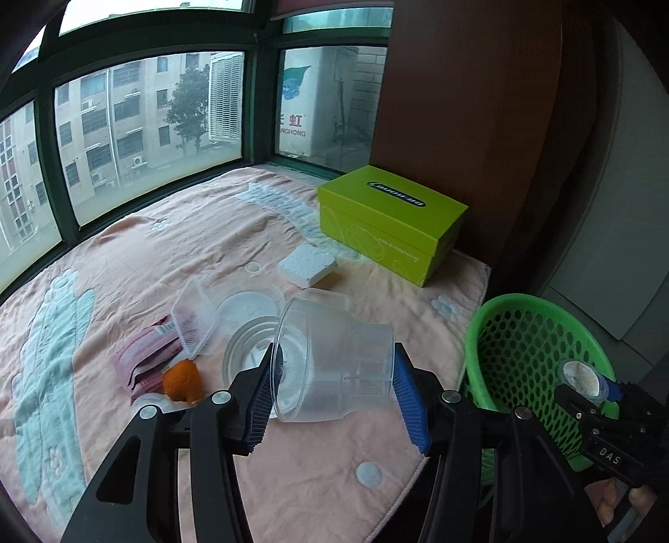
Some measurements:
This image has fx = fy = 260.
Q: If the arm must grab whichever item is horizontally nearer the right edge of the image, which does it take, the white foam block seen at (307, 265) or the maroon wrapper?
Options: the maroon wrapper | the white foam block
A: the white foam block
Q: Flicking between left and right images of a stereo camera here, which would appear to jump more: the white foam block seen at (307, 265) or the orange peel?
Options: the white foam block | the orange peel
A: the orange peel
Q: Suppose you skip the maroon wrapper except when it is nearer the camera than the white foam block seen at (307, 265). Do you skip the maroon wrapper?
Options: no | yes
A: no
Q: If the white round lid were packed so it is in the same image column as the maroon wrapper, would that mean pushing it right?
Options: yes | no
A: no
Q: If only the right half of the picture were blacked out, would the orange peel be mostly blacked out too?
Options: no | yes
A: no
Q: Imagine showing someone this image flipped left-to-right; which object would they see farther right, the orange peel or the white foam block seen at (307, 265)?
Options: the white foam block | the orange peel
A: the orange peel
